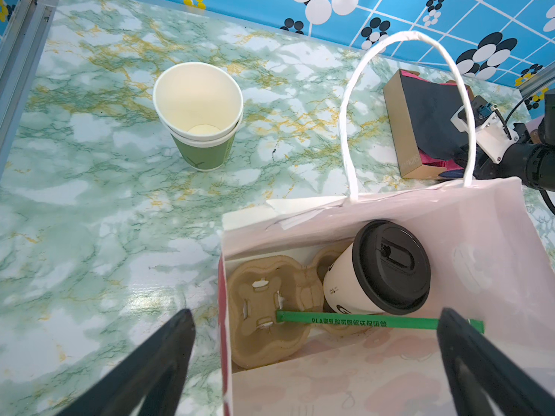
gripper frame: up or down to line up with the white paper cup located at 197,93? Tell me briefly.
You'd move up.
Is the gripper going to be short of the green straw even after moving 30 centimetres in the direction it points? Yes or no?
no
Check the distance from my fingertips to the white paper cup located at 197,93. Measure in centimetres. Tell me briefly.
The gap is 29.2 centimetres.
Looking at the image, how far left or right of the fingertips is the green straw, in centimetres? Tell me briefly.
1.5 centimetres to the left or so.
